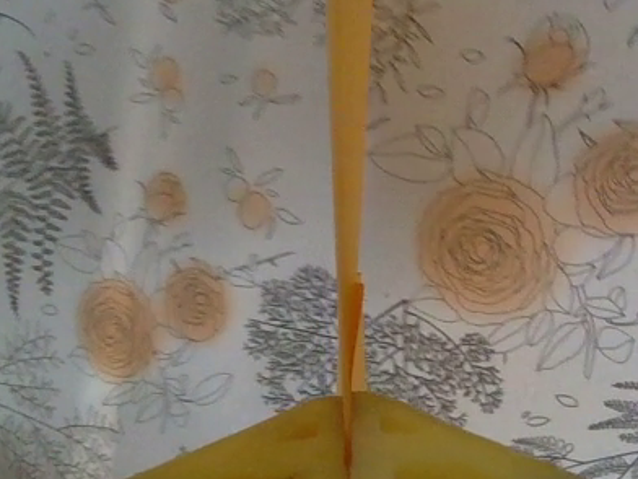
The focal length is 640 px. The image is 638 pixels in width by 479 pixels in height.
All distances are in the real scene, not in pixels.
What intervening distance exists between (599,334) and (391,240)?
0.208ft

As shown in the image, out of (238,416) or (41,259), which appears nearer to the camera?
(238,416)

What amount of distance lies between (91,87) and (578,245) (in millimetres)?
184

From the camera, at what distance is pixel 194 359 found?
23.3 cm

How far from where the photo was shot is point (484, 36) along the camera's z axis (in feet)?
0.567

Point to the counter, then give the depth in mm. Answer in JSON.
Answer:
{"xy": [7, 209], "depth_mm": 273}

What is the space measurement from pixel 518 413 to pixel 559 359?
0.020 m

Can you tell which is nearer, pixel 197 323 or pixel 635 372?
pixel 635 372

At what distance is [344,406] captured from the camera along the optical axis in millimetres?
87

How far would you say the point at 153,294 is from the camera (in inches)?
9.40

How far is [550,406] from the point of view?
0.176 meters

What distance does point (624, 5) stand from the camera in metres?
0.156

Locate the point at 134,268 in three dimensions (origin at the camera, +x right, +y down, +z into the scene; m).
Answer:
(-0.069, 0.010, 0.242)

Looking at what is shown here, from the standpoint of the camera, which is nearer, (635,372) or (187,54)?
(635,372)

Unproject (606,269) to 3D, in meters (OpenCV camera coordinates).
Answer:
(0.076, 0.008, 0.165)

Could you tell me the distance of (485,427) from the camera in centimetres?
18.5

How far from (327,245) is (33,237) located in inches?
5.41

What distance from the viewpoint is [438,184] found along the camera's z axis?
184 mm
